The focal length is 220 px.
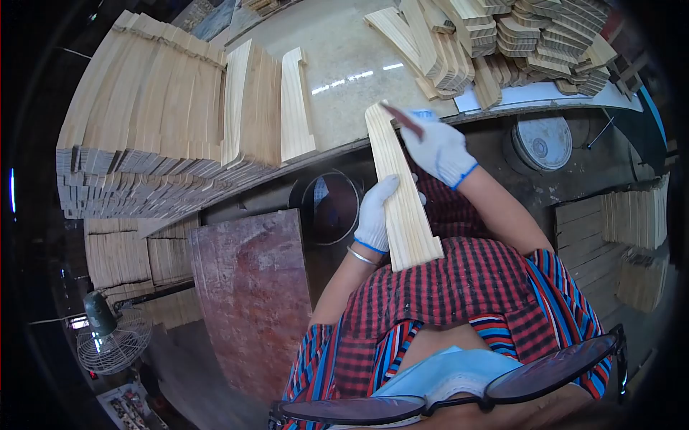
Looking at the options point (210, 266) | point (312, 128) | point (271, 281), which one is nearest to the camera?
point (312, 128)

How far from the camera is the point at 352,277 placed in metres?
0.35

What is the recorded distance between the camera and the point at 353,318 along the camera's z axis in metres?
0.25

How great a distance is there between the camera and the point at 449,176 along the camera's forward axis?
11.15 inches

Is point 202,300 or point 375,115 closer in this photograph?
point 375,115

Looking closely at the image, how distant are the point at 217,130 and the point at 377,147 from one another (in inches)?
12.24

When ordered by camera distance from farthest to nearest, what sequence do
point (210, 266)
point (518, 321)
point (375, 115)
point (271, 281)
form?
point (210, 266) > point (271, 281) > point (375, 115) > point (518, 321)

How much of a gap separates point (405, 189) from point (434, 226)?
0.374ft

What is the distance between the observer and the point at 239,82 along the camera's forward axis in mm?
339

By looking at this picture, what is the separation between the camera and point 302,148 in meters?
0.41

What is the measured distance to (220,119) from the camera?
1.186 feet

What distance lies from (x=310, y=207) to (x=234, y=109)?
2.226 ft

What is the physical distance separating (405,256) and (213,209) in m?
1.49

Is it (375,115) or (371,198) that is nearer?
(371,198)

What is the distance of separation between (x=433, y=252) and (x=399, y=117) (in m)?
0.20

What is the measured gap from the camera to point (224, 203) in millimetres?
1322

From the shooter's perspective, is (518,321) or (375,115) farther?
(375,115)

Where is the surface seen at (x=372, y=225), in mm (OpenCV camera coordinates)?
(37, 18, 333)

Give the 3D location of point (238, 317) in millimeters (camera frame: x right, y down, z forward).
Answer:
(-456, 429, 757)

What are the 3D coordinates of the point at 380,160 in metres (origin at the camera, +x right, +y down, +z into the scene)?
(0.052, -0.090, 0.359)

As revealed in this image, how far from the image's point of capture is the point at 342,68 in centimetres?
41.8

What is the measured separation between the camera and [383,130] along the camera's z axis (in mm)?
363

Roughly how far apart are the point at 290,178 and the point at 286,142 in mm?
770
